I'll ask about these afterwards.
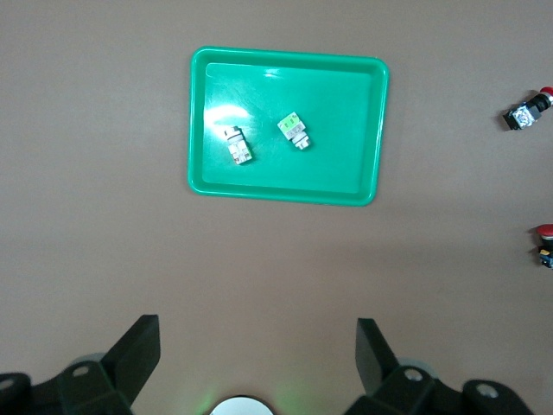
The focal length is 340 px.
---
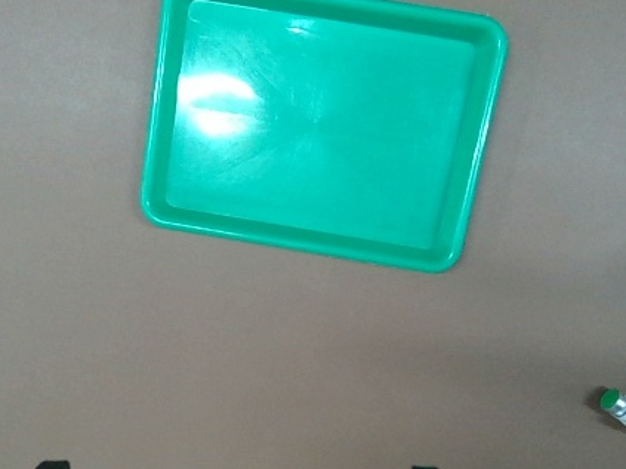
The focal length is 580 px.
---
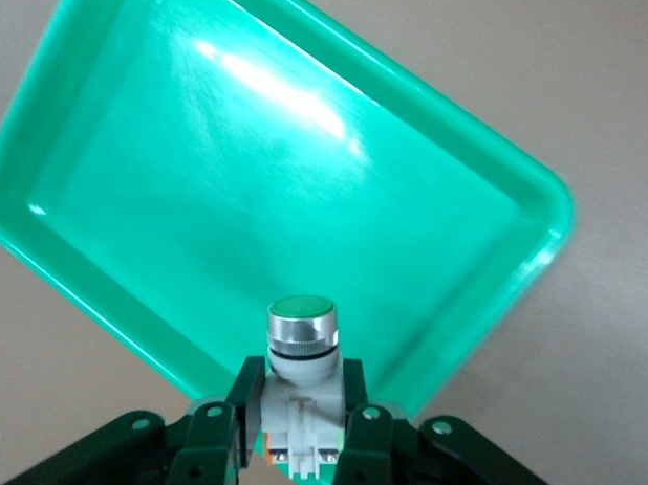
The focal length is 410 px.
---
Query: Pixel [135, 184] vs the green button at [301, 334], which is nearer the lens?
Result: the green button at [301, 334]
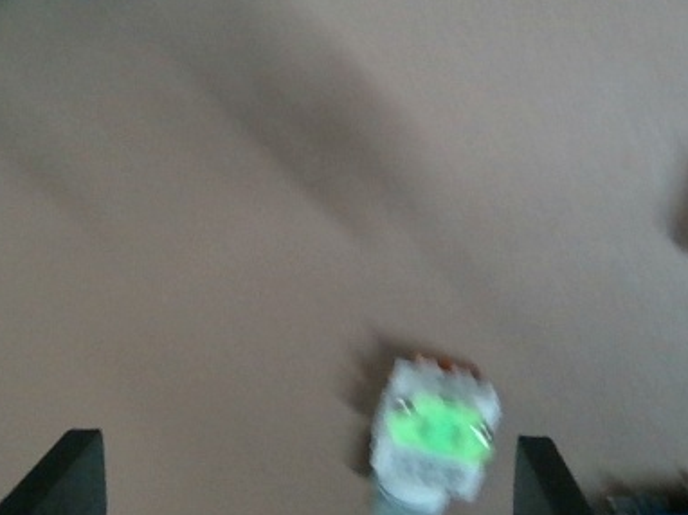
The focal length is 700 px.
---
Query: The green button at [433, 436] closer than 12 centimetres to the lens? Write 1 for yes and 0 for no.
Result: 0
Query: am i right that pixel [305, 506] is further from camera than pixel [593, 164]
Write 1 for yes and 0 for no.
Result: 1
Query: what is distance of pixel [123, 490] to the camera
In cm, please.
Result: 29.9 centimetres
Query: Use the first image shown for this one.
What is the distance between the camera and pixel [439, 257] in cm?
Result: 64.2 centimetres
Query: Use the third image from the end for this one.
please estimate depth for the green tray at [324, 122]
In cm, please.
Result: 60.7 centimetres
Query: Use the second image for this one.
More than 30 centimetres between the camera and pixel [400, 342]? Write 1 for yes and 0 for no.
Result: 1
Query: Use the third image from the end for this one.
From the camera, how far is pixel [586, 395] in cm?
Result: 64.9 centimetres
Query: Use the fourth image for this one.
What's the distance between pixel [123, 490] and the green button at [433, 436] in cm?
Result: 14.0 centimetres
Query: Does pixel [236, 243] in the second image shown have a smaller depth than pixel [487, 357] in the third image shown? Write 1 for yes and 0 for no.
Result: 0
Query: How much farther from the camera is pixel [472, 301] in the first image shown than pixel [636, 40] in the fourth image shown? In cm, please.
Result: 44.1 centimetres
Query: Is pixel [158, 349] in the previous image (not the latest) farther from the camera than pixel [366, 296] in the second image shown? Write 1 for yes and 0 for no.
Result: 0
